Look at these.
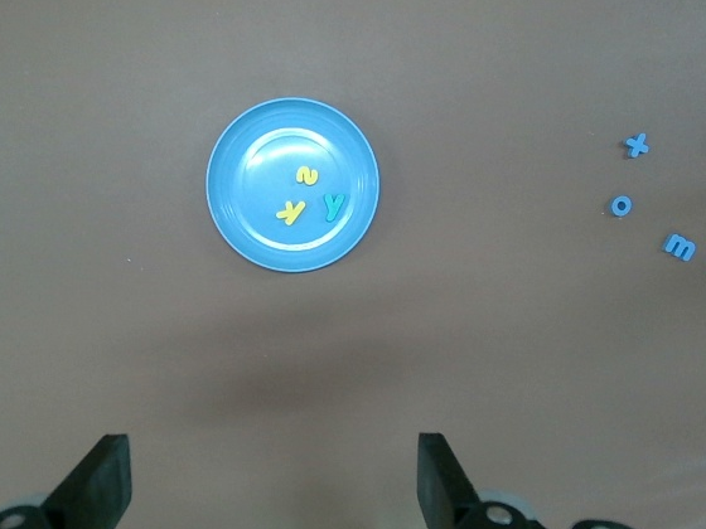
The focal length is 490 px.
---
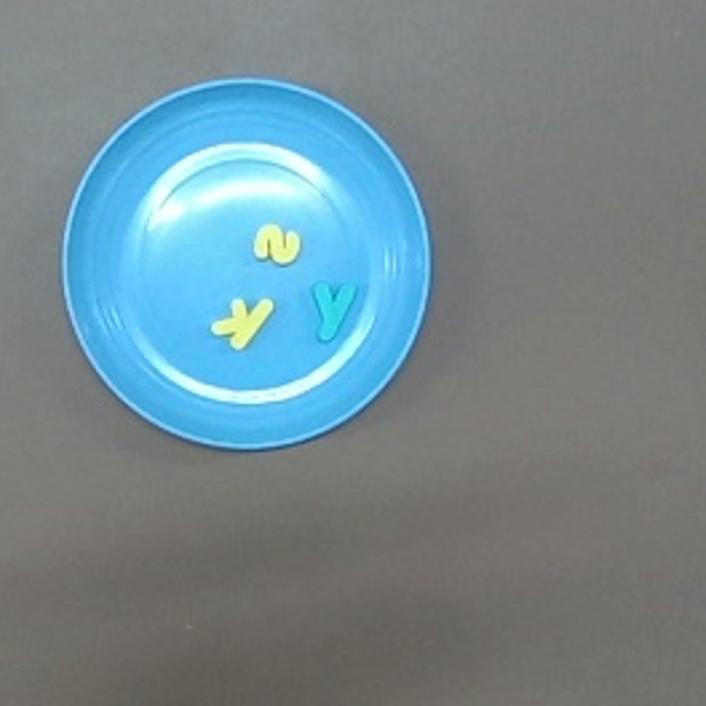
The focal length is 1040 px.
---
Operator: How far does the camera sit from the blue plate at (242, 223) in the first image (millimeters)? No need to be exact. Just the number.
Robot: 577
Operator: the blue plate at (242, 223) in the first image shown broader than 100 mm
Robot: Yes
